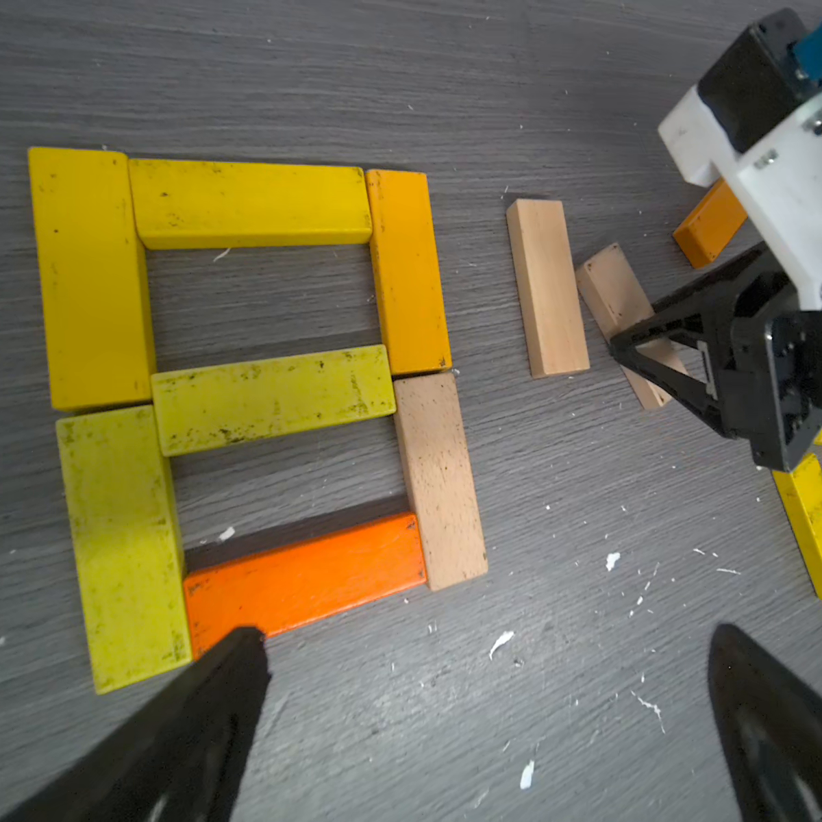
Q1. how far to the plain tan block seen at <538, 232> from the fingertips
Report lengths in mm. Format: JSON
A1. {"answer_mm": 204}

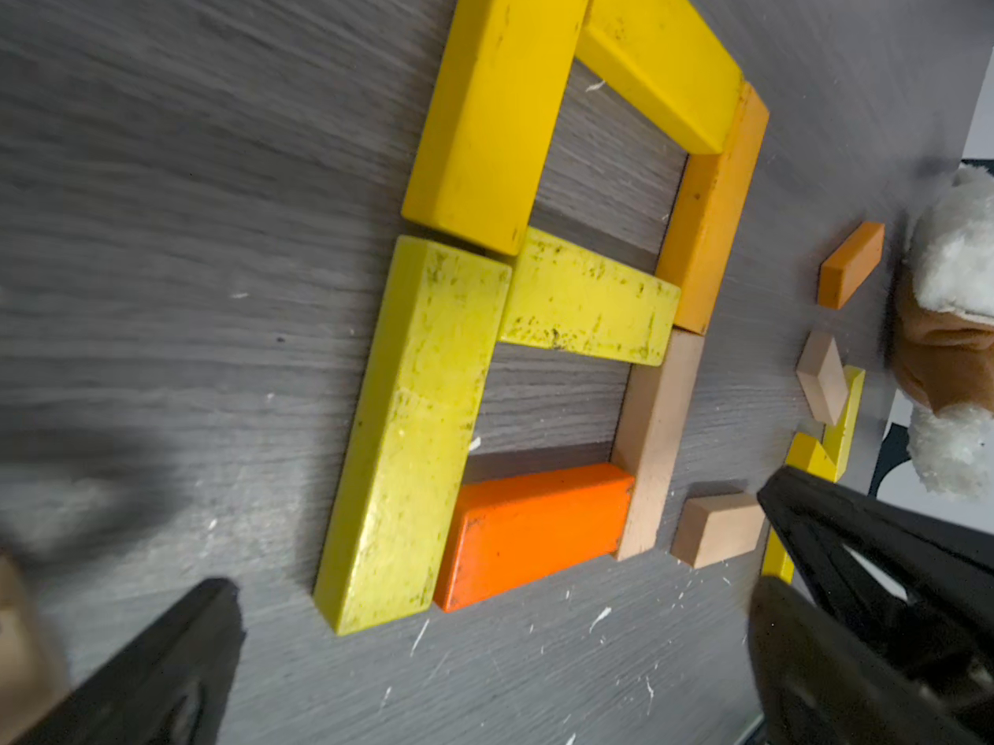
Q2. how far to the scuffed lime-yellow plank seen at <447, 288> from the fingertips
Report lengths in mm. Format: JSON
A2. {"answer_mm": 63}

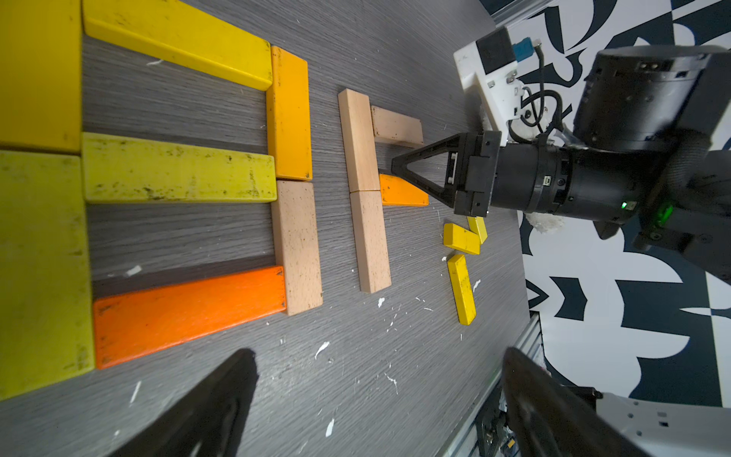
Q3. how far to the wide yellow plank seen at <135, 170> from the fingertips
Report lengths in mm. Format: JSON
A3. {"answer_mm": 142}

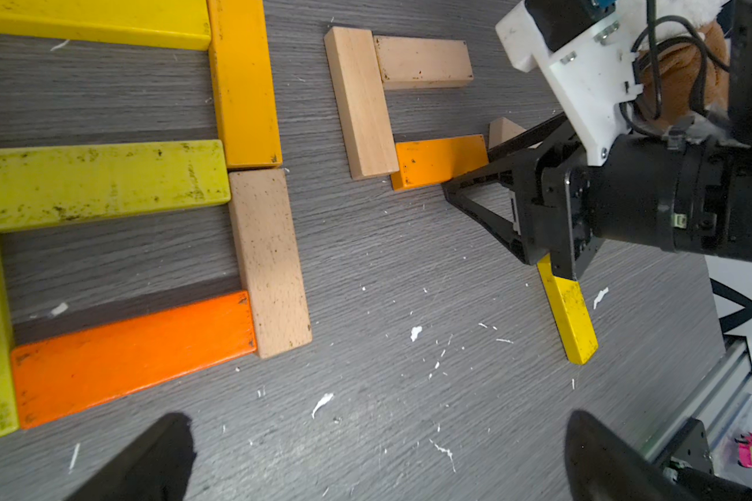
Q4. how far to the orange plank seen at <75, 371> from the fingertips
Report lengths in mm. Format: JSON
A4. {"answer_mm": 131}

